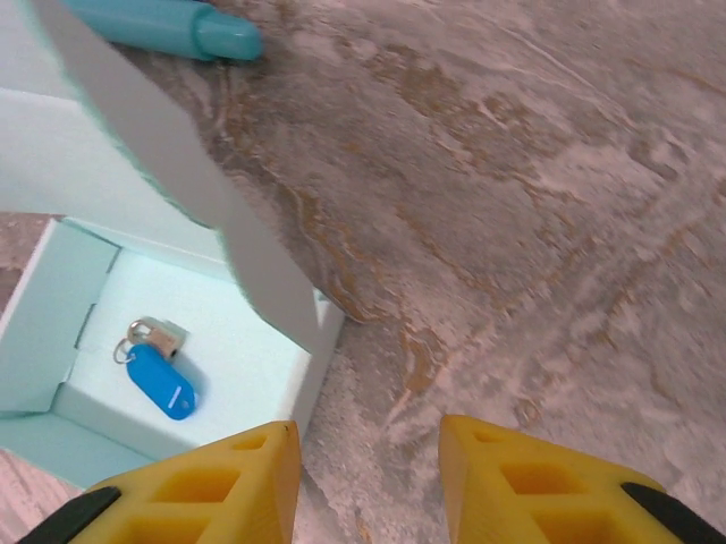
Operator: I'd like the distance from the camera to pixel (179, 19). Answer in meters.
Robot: 0.259
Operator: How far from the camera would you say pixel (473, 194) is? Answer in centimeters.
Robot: 22.2
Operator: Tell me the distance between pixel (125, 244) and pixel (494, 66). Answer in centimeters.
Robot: 22.5
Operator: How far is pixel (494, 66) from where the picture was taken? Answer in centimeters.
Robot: 23.8
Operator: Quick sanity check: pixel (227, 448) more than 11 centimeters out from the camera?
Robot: nope
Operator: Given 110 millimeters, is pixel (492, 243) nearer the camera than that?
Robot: nope
